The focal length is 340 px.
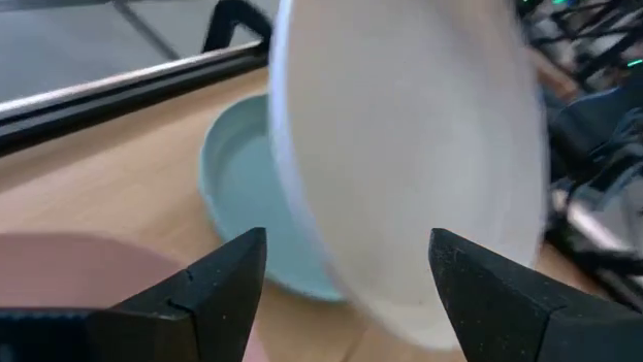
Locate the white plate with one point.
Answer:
(403,172)

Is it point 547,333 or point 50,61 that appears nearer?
point 547,333

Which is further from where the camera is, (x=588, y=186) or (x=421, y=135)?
(x=588, y=186)

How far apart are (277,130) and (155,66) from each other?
29.0cm

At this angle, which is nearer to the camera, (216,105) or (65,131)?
(65,131)

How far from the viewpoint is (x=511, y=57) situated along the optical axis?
208 millimetres

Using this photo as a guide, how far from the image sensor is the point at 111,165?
0.22 m

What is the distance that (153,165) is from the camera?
23.3 cm

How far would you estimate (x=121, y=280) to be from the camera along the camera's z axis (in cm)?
17.2

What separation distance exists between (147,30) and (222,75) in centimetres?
168.7

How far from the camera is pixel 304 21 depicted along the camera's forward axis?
0.399 feet

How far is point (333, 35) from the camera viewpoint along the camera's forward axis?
0.447 ft

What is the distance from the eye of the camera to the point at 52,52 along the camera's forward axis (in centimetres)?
136.4

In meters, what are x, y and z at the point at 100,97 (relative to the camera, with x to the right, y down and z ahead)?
(-0.182, -0.069, 0.274)

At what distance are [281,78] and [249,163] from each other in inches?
6.63

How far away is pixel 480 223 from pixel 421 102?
7.8 centimetres

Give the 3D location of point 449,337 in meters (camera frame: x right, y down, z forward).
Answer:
(0.053, 0.065, 0.137)

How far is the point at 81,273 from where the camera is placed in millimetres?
165
